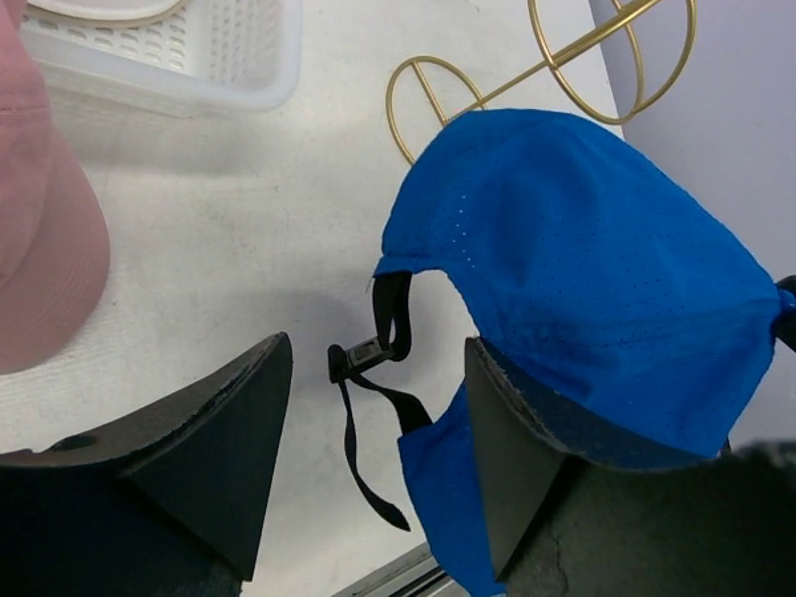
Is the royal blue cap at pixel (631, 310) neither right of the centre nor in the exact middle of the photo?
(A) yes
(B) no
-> (B)
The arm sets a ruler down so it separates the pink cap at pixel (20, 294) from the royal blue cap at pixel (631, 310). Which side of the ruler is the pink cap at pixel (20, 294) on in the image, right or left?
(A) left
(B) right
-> (A)
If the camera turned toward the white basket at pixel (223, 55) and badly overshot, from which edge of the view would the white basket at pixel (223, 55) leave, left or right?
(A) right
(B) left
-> (A)
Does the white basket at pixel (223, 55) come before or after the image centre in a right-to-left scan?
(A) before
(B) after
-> (B)
